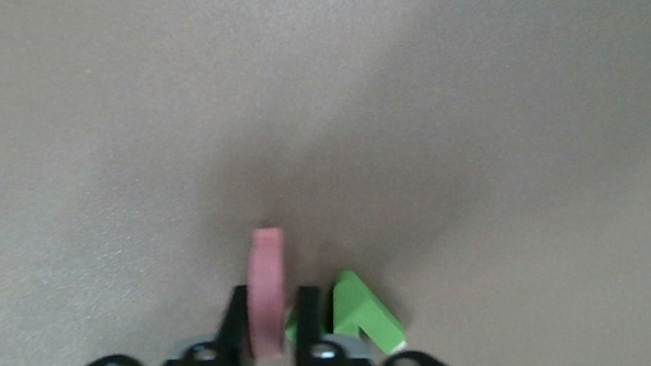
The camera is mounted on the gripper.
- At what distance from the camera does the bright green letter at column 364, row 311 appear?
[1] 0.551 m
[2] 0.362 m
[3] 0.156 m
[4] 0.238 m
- 3
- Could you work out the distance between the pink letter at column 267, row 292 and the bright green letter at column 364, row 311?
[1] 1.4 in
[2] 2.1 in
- 1
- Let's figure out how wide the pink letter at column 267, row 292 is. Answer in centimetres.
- 1.1 cm
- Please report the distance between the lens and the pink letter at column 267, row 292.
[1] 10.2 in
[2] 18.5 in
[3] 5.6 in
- 3
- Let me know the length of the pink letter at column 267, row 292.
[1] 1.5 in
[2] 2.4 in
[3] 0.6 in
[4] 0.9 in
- 1
